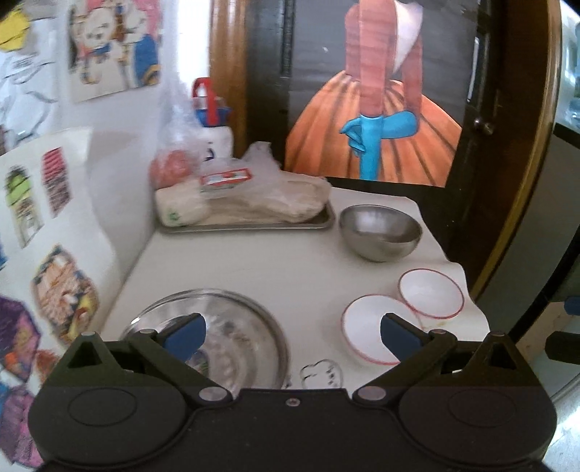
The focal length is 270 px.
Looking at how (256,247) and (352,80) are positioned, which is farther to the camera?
(352,80)

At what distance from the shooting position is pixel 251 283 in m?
0.34

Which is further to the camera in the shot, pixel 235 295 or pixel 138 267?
pixel 138 267

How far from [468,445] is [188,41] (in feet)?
2.10

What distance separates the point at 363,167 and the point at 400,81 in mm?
313

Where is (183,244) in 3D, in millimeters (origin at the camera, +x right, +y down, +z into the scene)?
(-169, -10, 397)

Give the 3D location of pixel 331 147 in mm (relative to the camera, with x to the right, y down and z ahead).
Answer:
(122, -321, 794)

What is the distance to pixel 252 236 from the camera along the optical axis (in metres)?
0.42

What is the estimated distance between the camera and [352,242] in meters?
0.37

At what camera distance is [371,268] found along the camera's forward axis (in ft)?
1.24

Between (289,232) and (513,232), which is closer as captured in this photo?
(289,232)

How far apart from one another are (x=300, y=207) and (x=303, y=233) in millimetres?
42

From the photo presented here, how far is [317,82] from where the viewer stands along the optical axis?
66.3 cm

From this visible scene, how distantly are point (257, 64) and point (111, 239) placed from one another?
0.61m

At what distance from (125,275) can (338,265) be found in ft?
1.00

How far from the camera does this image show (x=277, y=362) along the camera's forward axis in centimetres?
22.5

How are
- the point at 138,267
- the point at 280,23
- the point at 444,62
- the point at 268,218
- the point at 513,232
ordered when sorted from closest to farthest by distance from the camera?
the point at 138,267
the point at 268,218
the point at 280,23
the point at 444,62
the point at 513,232

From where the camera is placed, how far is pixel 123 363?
0.244 feet

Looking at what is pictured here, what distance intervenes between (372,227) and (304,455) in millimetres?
397

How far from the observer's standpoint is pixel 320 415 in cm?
5.1

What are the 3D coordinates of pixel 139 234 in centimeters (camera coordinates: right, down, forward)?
(-23.7, -2.6, 37.4)

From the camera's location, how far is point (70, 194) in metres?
0.21

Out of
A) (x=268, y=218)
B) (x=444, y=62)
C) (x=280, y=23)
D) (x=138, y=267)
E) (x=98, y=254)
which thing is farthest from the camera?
(x=444, y=62)
